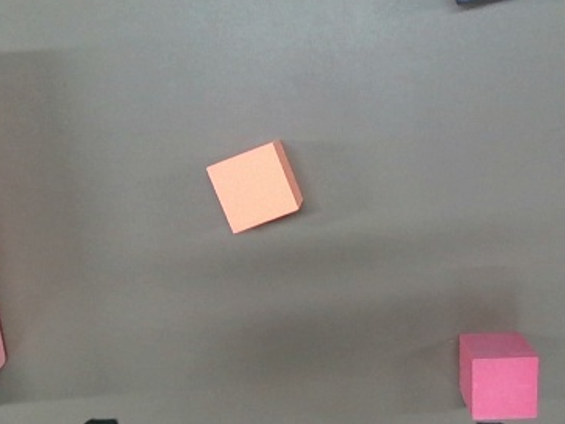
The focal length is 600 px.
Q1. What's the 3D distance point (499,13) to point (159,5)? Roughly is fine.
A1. Approximately 0.30 m.

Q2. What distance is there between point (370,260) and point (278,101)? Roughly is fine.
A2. Approximately 0.17 m.

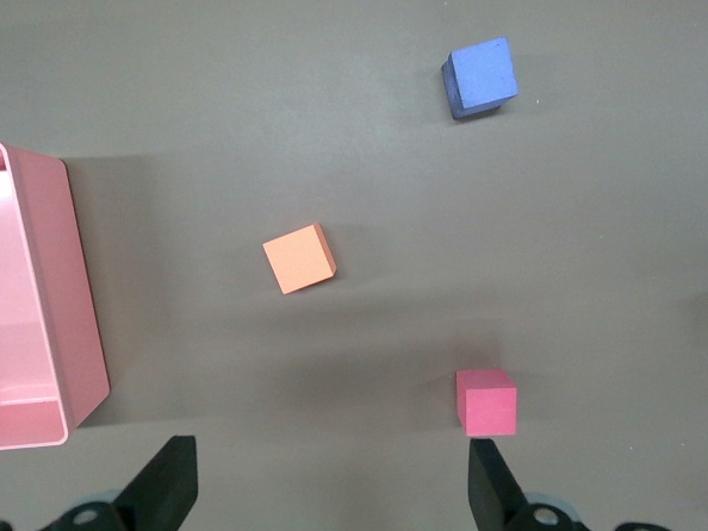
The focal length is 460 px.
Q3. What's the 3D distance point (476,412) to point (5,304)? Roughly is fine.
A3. Approximately 0.59 m.

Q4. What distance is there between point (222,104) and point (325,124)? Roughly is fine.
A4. Approximately 0.12 m.

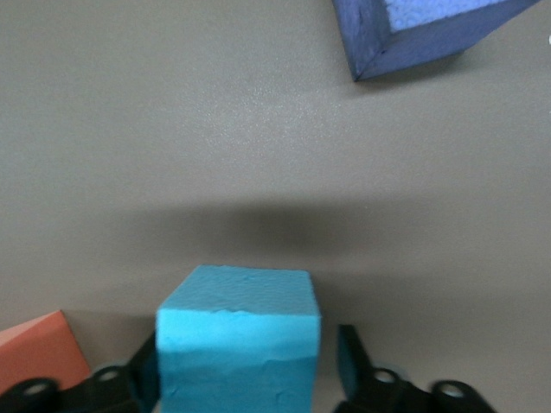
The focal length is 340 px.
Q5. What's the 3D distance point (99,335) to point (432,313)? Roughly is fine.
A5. Approximately 0.18 m.

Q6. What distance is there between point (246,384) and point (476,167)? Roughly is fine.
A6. Approximately 0.15 m.

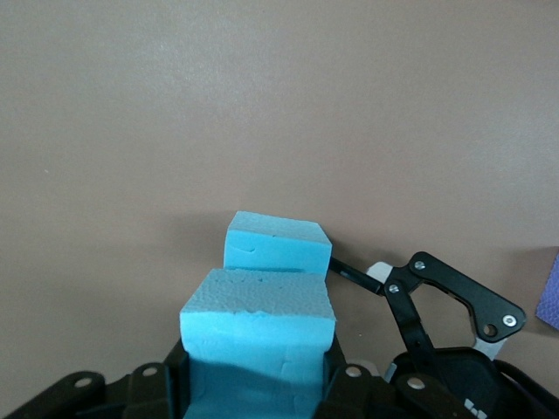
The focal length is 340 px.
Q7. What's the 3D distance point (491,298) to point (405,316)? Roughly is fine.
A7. Approximately 0.04 m.

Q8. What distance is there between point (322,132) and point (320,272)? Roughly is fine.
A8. Approximately 0.10 m.

